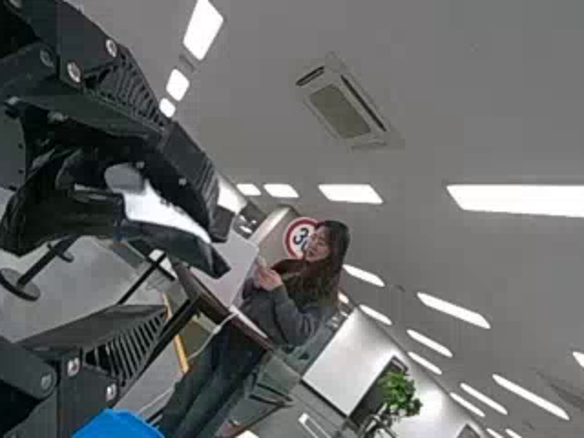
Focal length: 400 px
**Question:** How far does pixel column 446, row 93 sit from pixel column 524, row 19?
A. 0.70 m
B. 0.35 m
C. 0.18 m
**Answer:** A. 0.70 m

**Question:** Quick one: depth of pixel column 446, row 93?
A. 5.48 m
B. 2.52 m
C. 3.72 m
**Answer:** B. 2.52 m

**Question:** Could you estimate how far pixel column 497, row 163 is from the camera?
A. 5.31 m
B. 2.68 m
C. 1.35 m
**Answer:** B. 2.68 m

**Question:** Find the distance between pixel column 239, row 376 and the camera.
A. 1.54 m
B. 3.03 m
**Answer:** A. 1.54 m

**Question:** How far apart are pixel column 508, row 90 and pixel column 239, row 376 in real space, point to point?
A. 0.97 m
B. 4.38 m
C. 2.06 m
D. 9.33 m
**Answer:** C. 2.06 m

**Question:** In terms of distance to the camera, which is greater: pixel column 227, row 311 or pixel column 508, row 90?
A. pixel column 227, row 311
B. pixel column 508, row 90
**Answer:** B. pixel column 508, row 90

